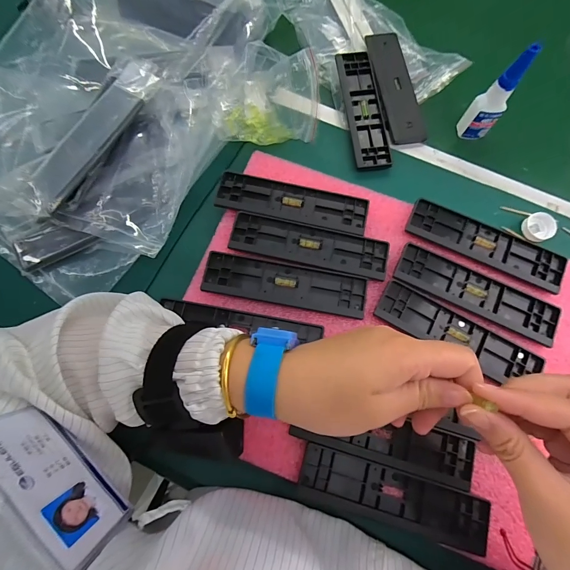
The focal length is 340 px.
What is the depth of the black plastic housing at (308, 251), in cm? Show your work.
Opposite edges: (232, 230), (386, 263)
Real size ≈ 16.1 cm
Size in the image = sqrt((386 - 232)^2 + (263 - 230)^2) = 157 px
Depth = focal length * real size / size in the image = 340 * 16.1 / 157 = 34.9 cm
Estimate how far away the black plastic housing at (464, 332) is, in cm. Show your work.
Opposite edges: (385, 289), (540, 372)
Real size ≈ 16.9 cm
Size in the image = sqrt((540 - 385)^2 + (372 - 289)^2) = 176 px
Depth = focal length * real size / size in the image = 340 * 16.9 / 176 = 32.6 cm
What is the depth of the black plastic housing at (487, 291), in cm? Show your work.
Opposite edges: (399, 258), (556, 328)
Real size ≈ 17.0 cm
Size in the image = sqrt((556 - 399)^2 + (328 - 258)^2) = 172 px
Depth = focal length * real size / size in the image = 340 * 17.0 / 172 = 33.6 cm
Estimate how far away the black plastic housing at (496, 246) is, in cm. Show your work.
Opposite edges: (411, 212), (562, 277)
Real size ≈ 16.9 cm
Size in the image = sqrt((562 - 411)^2 + (277 - 212)^2) = 164 px
Depth = focal length * real size / size in the image = 340 * 16.9 / 164 = 35.0 cm
